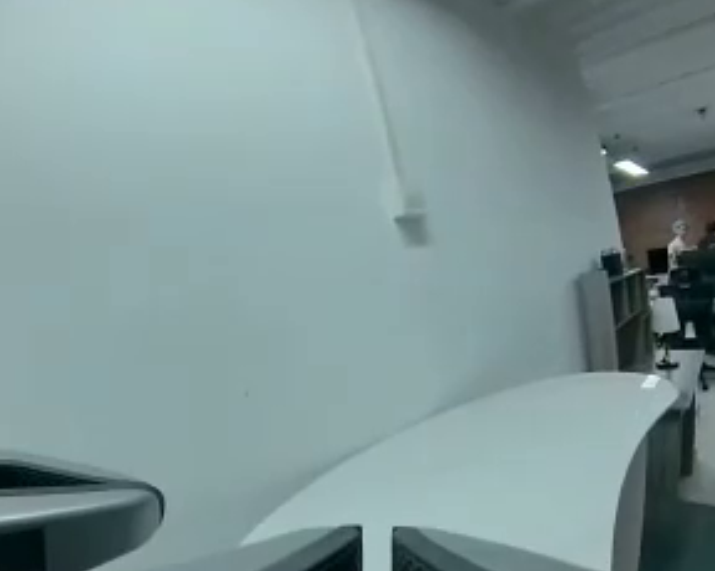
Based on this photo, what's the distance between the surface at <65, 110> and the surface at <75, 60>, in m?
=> Roughly 0.111 m
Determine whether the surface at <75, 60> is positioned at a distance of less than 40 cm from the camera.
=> No
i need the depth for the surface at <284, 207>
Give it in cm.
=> Roughly 81.3 cm
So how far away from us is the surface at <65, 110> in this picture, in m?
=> Roughly 0.578 m
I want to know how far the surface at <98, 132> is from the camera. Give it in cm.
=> Roughly 61.0 cm
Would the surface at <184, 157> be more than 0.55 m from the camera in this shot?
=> Yes
